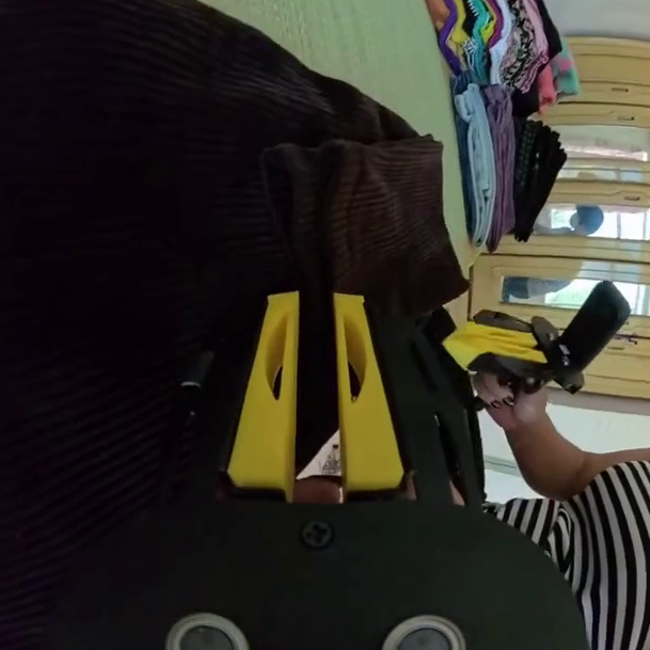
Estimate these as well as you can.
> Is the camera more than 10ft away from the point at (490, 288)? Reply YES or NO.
NO
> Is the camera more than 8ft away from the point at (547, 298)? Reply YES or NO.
NO
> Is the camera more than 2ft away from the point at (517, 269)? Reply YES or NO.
YES
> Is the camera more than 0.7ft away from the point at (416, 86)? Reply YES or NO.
YES
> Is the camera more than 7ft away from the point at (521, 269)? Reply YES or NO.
NO
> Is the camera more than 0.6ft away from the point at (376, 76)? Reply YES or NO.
YES
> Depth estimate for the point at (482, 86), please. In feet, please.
1.9ft
